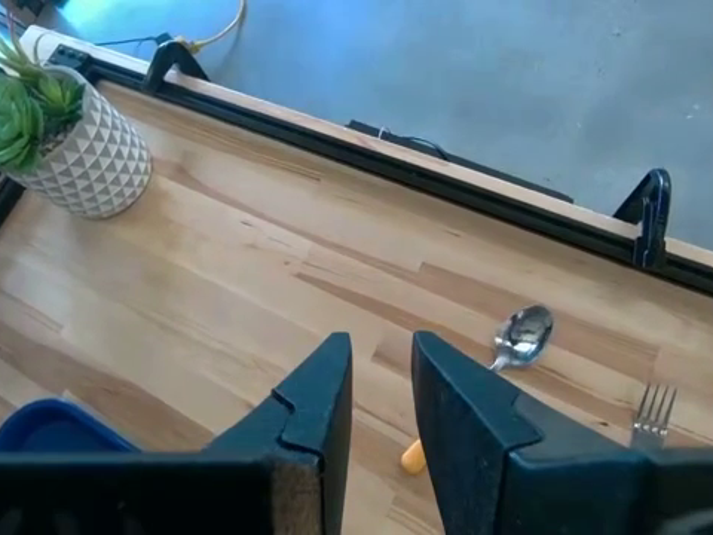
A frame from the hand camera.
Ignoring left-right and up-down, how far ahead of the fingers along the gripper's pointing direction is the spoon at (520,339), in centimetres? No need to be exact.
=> 30 cm
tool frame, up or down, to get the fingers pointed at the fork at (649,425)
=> down
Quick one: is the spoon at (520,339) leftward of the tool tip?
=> no
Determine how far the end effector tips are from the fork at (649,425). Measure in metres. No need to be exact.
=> 0.41 m
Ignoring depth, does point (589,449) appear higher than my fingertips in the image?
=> no
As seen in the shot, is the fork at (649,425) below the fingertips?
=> yes
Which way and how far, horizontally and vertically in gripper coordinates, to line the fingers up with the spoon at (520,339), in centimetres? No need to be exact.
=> right: 16 cm, down: 16 cm
